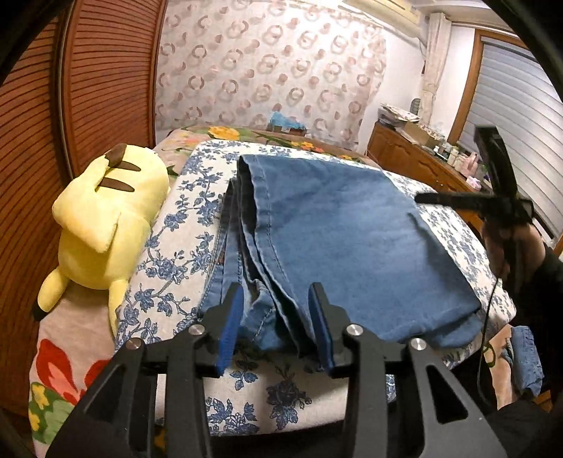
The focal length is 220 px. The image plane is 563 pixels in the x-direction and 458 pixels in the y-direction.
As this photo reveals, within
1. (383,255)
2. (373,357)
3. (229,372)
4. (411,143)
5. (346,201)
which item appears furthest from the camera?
(411,143)

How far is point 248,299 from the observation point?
0.467 ft

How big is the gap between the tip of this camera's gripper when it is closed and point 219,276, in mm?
61

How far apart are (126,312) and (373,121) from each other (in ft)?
8.41

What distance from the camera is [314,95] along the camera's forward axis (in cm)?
174.5

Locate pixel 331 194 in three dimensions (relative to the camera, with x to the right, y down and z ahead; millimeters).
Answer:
(63, -49, 239)

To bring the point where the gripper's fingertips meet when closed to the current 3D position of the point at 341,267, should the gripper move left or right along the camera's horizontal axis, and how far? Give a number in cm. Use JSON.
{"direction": "right", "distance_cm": 5.5}

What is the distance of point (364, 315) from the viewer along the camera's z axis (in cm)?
14.6

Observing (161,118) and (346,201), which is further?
(161,118)

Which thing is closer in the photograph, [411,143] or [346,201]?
[346,201]

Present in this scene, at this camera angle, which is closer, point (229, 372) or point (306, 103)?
point (229, 372)

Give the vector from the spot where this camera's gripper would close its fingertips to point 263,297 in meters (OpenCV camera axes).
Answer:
(-0.008, 0.002, 0.004)

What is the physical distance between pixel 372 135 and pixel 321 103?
2.324ft

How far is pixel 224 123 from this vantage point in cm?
182.3

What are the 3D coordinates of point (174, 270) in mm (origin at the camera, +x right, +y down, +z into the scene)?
(-90, 28, 177)

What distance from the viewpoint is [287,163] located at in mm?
231

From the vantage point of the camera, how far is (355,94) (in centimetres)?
173.0

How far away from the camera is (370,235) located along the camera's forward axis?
21.0 centimetres

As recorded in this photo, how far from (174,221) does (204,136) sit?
3.508 feet

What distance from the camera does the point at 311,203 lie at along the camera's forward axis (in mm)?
223

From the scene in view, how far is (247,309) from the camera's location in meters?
0.13

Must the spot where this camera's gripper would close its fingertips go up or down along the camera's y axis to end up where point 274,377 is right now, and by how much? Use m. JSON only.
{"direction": "down", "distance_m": 0.062}

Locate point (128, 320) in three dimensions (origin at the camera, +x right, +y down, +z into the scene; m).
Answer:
(-0.114, 0.064, 0.132)

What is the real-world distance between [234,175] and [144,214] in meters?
0.28

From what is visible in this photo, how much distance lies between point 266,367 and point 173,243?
0.466ft

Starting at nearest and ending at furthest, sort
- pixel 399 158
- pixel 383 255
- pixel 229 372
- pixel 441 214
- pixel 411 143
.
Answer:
pixel 229 372 < pixel 383 255 < pixel 441 214 < pixel 411 143 < pixel 399 158

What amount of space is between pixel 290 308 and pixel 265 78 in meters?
2.07
